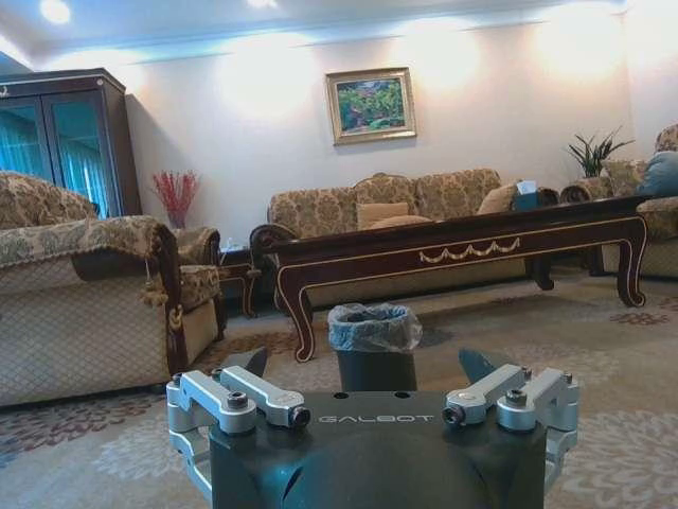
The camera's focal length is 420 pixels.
Q1. Tell which is farther away: the point at (655, 491) or the point at (163, 146).
A1. I think the point at (163, 146).

Q2. Compute the depth of the point at (594, 223) in camera coordinates. (in metres)
A2. The camera is 1.85 m from the point at (594, 223).

Q3. Camera-to-point at (355, 97) range, in metres?
A3. The camera is 3.87 m from the point at (355, 97).

Q4. What's the distance from my viewpoint to the point at (532, 20), in metres?
A4. The point at (532, 20) sits about 4.01 m away.

Q5. distance between the point at (532, 20) and the point at (110, 29), in metres?
A5. ~3.87 m

